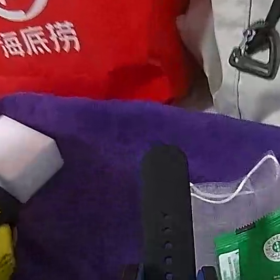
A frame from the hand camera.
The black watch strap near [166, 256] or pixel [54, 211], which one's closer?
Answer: the black watch strap near [166, 256]
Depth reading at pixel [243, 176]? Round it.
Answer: ~8 inches
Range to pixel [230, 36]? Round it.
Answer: ~9 inches
